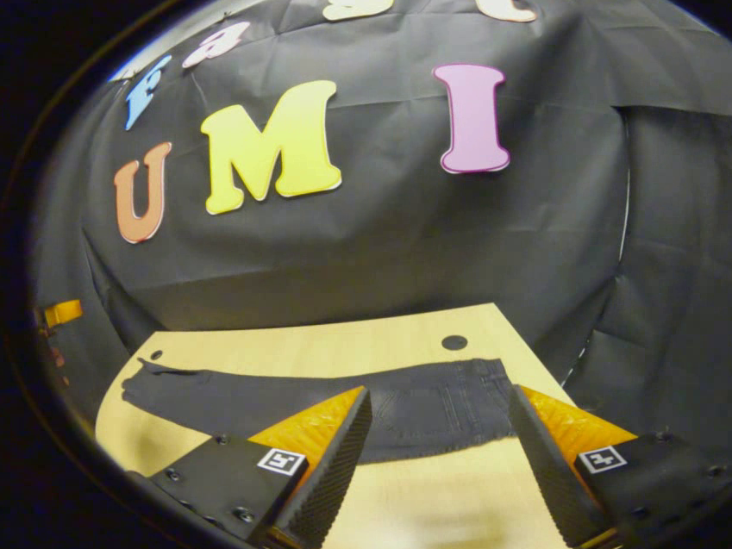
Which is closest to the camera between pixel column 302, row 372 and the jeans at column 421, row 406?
The jeans at column 421, row 406 is closer.
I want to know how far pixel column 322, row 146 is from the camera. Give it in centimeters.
I'd estimate 53.3 cm.
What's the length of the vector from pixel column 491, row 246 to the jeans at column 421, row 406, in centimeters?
Just about 43.4 cm.
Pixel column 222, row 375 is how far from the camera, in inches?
20.2 in or so.
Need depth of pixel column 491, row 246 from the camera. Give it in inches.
Approximately 23.2 in.
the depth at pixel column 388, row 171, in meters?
Depth: 0.542 m.
